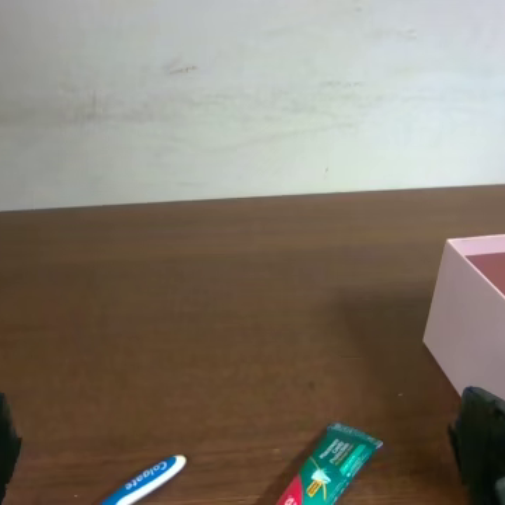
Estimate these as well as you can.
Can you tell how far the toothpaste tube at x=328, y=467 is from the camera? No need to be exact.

approx. 25 centimeters

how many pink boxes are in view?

just one

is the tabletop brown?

Yes, the tabletop is brown.

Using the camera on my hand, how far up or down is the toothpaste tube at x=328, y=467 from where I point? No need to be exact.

down: 15 centimeters

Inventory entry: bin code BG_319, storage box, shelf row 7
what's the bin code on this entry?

BG_319

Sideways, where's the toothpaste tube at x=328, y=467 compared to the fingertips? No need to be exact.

right: 5 centimeters

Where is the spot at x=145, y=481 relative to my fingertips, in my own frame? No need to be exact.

left: 5 centimeters, down: 16 centimeters and forward: 10 centimeters

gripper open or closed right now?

The gripper is open.

